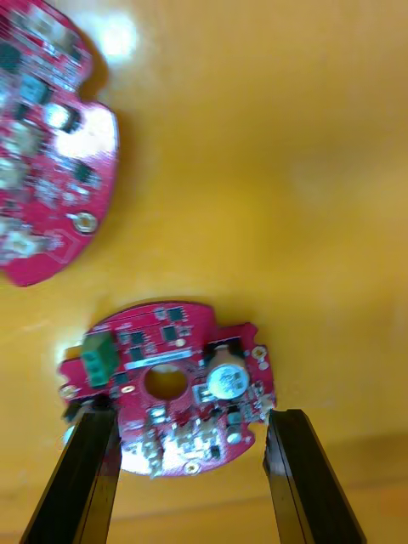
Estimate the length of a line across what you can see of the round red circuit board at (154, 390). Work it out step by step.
Real size ~ 9.2 cm
Opposite edges: (66, 401), (271, 377)
Size in pixels = sqrt((271 - 66)**2 + (401 - 377)**2) = 206 px
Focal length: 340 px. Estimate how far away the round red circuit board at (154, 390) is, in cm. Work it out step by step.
Depth = focal length * real size / size in pixels = 340 * 9.2 / 206 = 15.2 cm
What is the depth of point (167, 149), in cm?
11.0
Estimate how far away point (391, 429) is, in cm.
17.7
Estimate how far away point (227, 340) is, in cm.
14.0
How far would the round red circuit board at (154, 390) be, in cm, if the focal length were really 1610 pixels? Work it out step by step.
Depth = focal length * real size / size in pixels = 1610 * 9.2 / 206 = 71.9 cm
